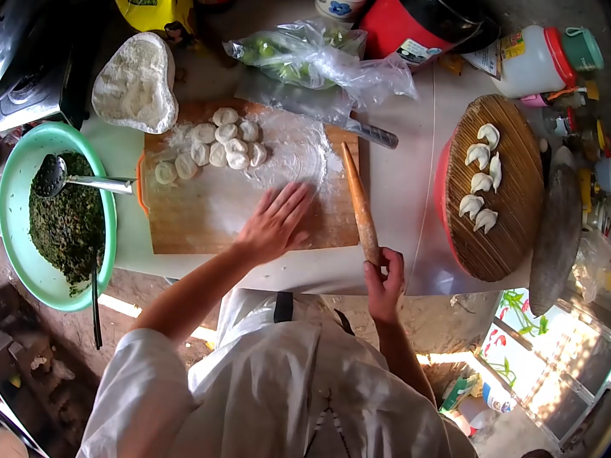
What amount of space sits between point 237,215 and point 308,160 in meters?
0.161

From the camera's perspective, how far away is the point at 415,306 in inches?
58.30

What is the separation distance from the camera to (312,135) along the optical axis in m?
0.445

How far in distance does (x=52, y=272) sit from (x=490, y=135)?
0.950m

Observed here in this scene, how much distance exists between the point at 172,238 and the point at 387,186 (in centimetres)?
43.5

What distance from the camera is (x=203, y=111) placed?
405mm

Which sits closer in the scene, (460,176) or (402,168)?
(460,176)

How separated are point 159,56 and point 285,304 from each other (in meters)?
0.511

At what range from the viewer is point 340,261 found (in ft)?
1.703

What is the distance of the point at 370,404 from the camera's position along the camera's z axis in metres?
0.214

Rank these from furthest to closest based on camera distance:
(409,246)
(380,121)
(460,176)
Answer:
(409,246) → (380,121) → (460,176)

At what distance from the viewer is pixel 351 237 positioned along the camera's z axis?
19.60 inches

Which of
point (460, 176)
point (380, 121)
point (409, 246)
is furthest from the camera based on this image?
point (409, 246)

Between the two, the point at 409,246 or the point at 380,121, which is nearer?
the point at 380,121

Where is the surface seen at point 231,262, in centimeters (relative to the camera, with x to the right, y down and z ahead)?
(-11.3, 5.3, 38.7)

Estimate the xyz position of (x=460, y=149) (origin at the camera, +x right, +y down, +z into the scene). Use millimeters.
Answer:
(269, -131, 371)

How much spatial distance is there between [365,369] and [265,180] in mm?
338

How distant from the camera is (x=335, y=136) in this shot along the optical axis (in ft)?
1.479

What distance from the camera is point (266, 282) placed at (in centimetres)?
51.3

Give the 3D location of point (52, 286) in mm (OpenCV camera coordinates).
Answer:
(-545, 136, 352)

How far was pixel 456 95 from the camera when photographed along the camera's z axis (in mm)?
499

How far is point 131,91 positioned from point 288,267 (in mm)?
457

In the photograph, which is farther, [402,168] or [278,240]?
[402,168]
